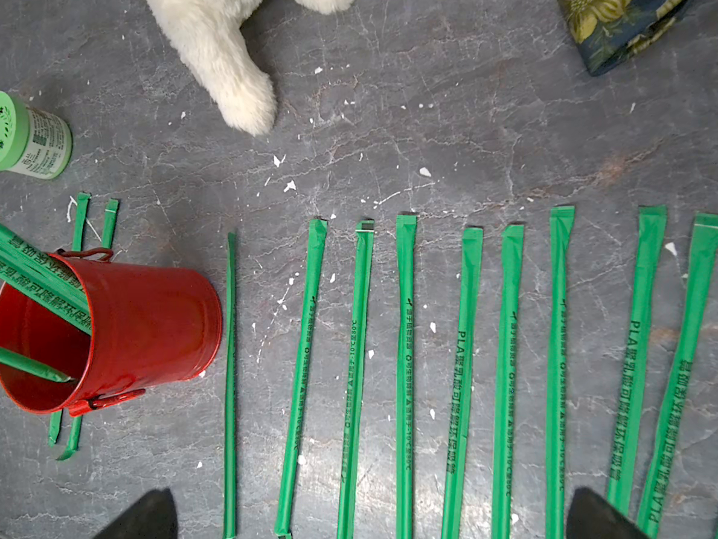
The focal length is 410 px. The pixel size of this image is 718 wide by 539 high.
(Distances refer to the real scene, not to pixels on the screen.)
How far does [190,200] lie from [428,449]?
0.279 metres

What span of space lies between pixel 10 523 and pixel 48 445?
0.094 metres

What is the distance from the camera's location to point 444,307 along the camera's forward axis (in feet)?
0.929

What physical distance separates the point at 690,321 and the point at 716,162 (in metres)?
0.089

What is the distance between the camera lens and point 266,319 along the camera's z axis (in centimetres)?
33.5

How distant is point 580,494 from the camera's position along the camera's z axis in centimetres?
8.9

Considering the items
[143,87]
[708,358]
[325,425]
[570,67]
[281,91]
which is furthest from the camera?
[143,87]

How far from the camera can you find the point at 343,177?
31.8 centimetres

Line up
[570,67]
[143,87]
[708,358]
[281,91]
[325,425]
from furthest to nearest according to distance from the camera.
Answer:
1. [143,87]
2. [281,91]
3. [325,425]
4. [570,67]
5. [708,358]

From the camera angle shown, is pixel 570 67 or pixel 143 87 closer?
pixel 570 67

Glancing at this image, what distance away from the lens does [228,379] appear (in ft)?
1.109

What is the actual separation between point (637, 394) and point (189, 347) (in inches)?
12.18

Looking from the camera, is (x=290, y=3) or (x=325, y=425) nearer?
(x=325, y=425)

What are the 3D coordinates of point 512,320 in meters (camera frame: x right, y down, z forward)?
(0.102, 0.032, 0.263)

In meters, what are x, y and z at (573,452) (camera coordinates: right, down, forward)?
(0.136, 0.108, 0.248)

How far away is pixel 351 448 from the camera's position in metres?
0.300

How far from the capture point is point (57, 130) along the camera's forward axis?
41.7 centimetres

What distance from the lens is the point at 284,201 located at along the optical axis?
33.6 centimetres

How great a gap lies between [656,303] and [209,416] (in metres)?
0.340

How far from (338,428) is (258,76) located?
0.852 feet

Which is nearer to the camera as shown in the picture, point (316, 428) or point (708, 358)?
point (708, 358)

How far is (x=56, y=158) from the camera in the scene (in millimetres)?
419

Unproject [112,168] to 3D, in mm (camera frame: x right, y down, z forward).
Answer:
(-239, -91, 408)
